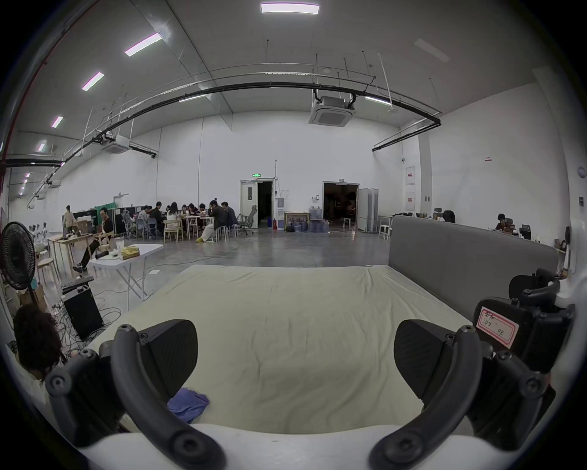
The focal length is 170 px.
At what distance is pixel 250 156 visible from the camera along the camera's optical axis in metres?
6.650

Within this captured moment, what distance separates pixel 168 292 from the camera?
38.51 inches

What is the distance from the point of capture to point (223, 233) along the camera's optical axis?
5.247 metres

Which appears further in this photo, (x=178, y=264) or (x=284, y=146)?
(x=284, y=146)

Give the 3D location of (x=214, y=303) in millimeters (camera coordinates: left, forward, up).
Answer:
(480, 930, -411)

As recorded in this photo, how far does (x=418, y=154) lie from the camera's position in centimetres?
584.1

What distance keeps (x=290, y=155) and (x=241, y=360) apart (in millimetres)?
7276

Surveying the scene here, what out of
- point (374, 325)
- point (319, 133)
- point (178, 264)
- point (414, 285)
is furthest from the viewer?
point (319, 133)

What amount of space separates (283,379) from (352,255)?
356.4cm

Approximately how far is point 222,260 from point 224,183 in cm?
469.0

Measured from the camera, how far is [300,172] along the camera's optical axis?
6920mm

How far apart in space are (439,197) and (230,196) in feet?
29.485

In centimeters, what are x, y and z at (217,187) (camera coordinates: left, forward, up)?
(325.5, 680.2, 205.4)

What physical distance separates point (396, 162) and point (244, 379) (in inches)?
363.25

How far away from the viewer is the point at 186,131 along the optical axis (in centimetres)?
613.8

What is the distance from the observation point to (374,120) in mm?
6425

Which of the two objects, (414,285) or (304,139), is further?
(304,139)

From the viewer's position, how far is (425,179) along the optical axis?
596.3cm

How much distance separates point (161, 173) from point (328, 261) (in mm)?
8375

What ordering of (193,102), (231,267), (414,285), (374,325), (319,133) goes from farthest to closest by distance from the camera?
(319,133)
(193,102)
(231,267)
(414,285)
(374,325)

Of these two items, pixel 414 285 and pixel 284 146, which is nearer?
pixel 414 285

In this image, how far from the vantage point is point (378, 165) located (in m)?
6.987

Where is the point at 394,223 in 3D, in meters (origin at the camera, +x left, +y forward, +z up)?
(-0.965, 1.483, 0.118)
